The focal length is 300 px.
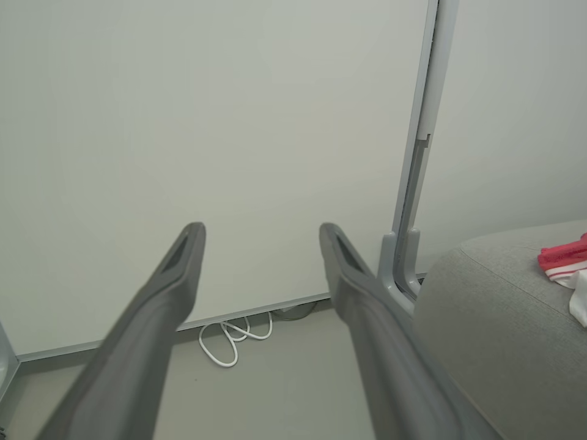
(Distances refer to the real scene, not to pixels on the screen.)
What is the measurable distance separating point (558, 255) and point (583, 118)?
2.577 feet

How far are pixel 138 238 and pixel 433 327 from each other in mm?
613

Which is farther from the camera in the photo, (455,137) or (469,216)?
(469,216)

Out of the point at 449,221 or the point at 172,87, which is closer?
the point at 172,87

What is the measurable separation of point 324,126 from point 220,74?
24.3 centimetres

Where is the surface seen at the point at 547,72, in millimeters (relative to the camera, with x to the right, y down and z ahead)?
(682, -397, 806)

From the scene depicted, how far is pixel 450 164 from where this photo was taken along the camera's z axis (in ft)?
2.688

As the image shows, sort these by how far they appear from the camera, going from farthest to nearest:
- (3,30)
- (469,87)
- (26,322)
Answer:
(469,87) → (26,322) → (3,30)

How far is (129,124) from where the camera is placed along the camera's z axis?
1.681ft

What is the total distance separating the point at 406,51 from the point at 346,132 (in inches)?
8.39

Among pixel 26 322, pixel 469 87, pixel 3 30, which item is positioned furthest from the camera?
pixel 469 87

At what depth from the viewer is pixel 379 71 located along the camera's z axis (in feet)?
2.119

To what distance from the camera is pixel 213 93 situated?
1.781 ft

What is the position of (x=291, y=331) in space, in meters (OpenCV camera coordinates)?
(-0.004, 0.300, 0.814)

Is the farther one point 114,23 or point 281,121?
point 281,121

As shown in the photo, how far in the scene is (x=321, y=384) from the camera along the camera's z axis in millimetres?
677

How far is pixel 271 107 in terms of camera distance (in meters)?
0.593

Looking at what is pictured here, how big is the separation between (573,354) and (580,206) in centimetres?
103.7

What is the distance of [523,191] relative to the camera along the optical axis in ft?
3.181

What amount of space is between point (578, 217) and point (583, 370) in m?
1.064

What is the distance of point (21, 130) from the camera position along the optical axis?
0.454m

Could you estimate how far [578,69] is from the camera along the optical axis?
842 millimetres

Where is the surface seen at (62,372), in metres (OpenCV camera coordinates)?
(-0.541, 0.360, 0.655)
